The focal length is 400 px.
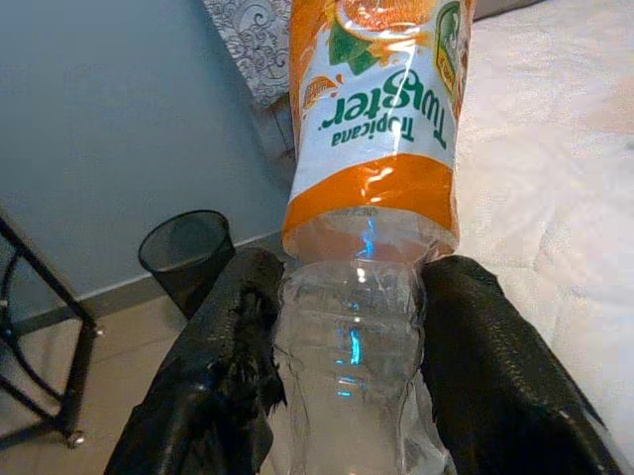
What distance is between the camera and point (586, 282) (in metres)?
0.261

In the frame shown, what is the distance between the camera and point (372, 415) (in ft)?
0.268

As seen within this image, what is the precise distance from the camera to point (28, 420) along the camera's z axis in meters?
0.874

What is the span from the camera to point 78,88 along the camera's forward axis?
0.879m

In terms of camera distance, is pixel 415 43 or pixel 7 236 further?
pixel 7 236

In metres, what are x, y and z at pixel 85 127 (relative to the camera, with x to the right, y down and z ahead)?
(-0.536, -0.248, 0.910)

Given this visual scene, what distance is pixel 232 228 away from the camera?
108.3 cm

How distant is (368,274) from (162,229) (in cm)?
104.6

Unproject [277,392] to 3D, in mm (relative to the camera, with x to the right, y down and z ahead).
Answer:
(-9, 32, 81)

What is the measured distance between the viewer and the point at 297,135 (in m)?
0.108

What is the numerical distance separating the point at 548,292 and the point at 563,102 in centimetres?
28.7

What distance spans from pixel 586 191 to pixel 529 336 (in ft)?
1.053

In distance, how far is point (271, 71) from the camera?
2.393 ft

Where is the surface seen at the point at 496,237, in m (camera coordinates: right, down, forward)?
(0.138, 0.002, 0.313)

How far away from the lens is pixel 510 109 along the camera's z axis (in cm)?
46.1

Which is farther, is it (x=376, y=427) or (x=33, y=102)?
(x=33, y=102)

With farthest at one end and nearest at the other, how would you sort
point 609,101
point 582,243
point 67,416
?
point 67,416 > point 609,101 > point 582,243

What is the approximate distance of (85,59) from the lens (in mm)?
860

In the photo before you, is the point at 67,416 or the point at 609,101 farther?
the point at 67,416

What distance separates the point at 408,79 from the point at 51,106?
1037mm

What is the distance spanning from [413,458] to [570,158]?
364mm

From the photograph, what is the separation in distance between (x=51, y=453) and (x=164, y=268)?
467 mm

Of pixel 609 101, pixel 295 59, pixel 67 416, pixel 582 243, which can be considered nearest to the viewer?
pixel 295 59
